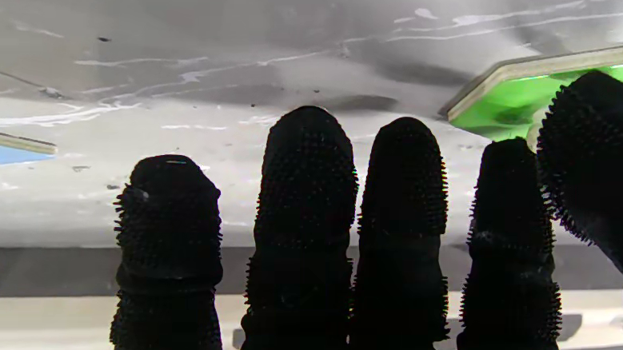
The scene depth at point x=36, y=111 is 109 mm.
The estimated distance from point x=3, y=171 to point x=36, y=111 is 74 mm.
Along the camera's viewing axis, point x=241, y=281 is 531 mm out.
The depth of point x=521, y=280 is 100 mm.
The range from the camera to point x=3, y=171 is 167 mm.
The direct distance between point x=521, y=280 and point x=241, y=281 works out to 462 mm.
The camera sees point x=81, y=200 at a depth of 226 mm.
Seen from the camera, point x=489, y=264 lies at a depth of 105 mm.
